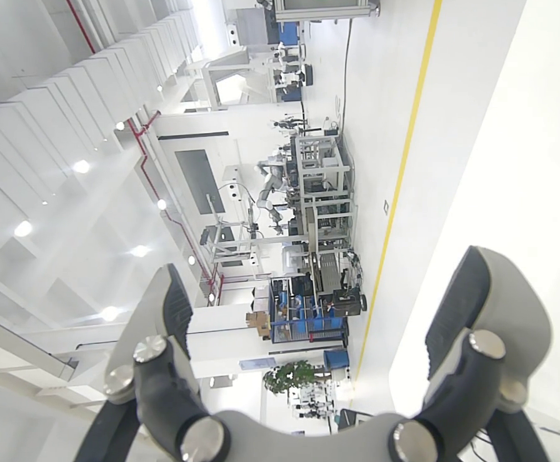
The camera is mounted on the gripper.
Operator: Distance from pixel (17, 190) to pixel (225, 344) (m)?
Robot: 4.30
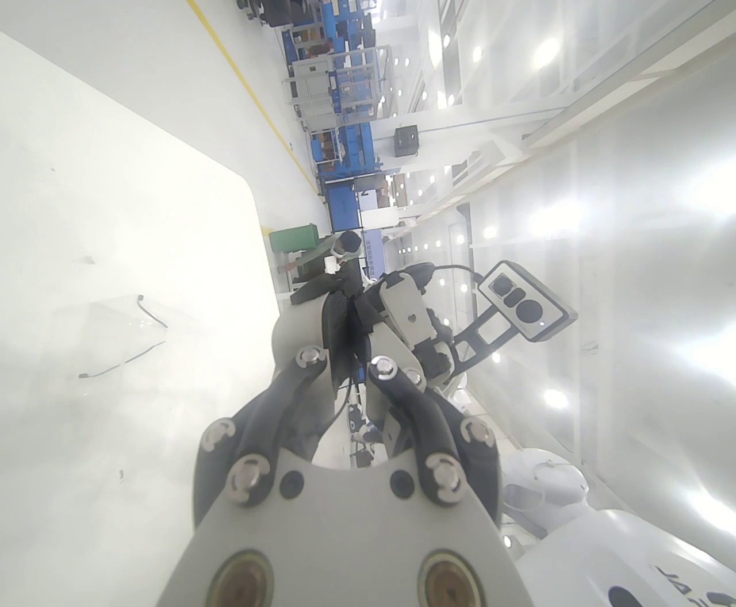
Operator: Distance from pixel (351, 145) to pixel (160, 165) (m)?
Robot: 6.41
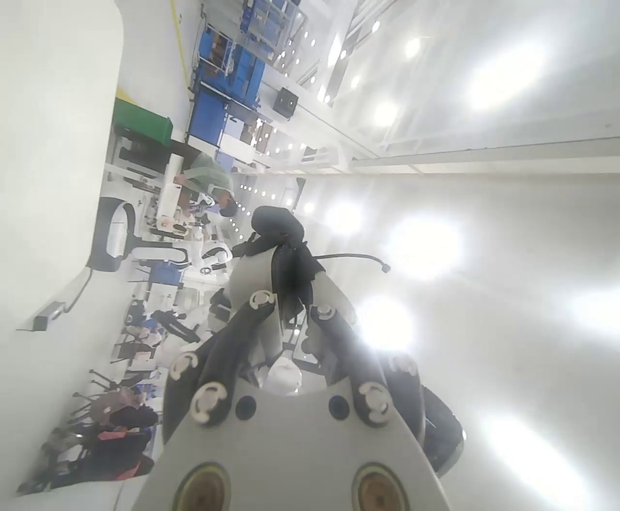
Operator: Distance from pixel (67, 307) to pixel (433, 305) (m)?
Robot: 5.13
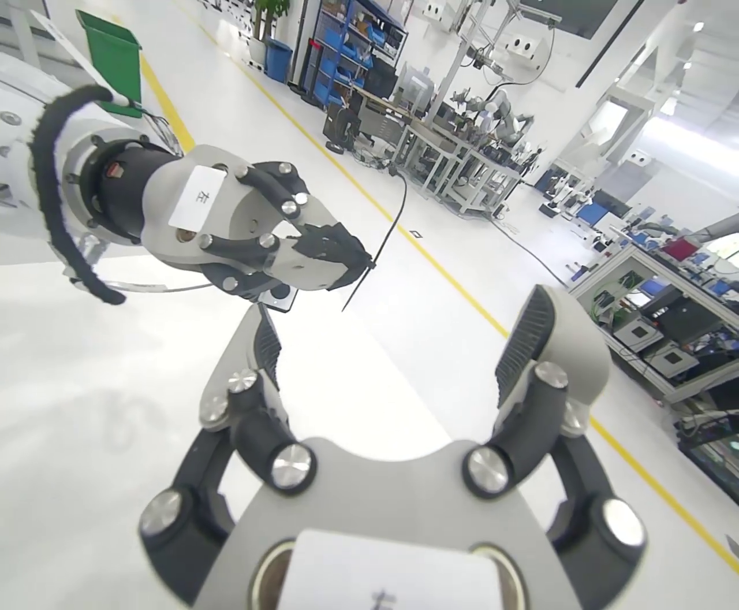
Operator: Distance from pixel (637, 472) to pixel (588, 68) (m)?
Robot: 6.22
